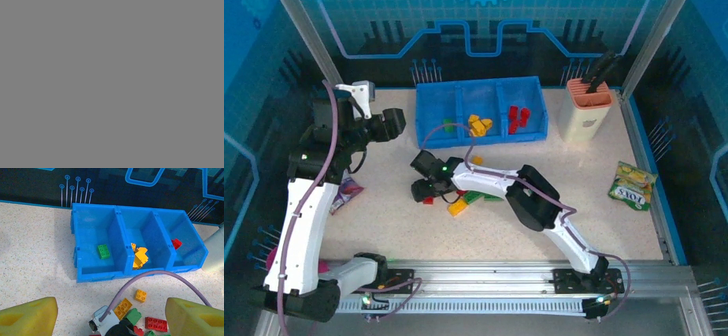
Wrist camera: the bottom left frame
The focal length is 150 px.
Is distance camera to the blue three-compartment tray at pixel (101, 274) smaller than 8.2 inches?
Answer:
Nope.
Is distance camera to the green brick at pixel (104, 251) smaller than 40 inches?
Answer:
Yep.
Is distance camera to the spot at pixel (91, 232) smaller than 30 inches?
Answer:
Yep.
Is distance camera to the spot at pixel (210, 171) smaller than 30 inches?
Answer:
Yep.
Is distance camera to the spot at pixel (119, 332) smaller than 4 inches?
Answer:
Nope.
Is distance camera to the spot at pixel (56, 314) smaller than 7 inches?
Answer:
Yep.
